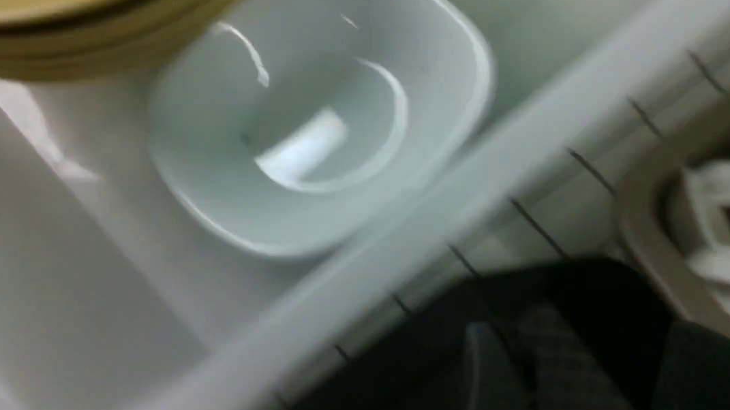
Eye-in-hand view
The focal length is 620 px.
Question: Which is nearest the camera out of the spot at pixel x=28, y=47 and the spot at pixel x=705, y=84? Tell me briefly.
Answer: The spot at pixel x=28, y=47.

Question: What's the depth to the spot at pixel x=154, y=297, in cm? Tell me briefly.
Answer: I'd say 33.6 cm.

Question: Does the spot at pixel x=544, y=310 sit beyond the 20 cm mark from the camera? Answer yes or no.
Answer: Yes.

